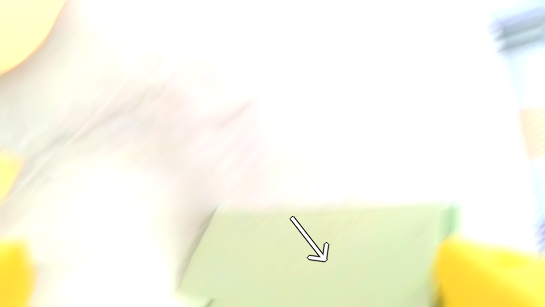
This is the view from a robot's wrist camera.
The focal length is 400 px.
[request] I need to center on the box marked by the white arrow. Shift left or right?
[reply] right
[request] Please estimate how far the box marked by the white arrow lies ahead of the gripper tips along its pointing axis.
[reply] approximately 2.2cm
